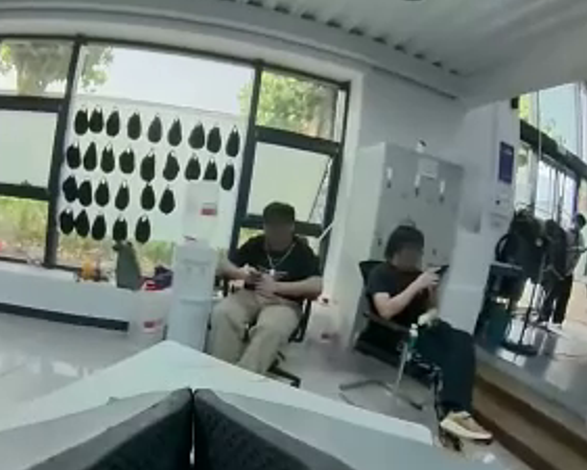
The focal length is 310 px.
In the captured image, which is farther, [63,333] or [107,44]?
[107,44]

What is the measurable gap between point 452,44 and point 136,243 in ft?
11.117

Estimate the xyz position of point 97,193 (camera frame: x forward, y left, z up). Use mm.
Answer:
(2382, 1690, 383)

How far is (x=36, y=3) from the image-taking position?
1649mm

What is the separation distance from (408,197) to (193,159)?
6.074ft

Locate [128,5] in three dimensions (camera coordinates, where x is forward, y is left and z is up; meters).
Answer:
(1.950, 1.190, 1.872)

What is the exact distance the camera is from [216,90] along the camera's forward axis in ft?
8.865

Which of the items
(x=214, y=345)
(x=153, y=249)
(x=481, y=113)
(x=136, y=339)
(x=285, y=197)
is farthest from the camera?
(x=481, y=113)

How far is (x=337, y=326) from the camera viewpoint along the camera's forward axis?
2.741m

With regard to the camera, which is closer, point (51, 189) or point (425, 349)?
point (425, 349)

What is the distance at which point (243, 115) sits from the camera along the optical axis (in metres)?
2.811

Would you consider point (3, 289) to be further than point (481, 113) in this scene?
No

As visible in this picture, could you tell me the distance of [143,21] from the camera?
2.108 metres

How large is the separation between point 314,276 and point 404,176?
47.56 inches

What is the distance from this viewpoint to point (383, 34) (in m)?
2.666

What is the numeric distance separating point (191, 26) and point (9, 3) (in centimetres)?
159.8

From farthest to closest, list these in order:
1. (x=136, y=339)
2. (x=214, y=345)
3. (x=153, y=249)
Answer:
(x=153, y=249) > (x=136, y=339) > (x=214, y=345)

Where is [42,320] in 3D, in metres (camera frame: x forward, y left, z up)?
(2.013, 2.028, -0.736)

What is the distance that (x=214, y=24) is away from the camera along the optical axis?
90.56 inches

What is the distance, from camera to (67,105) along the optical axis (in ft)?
7.131

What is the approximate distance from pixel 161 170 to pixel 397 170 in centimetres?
198.2

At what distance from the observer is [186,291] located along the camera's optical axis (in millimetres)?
2204

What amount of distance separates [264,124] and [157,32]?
1.262 m
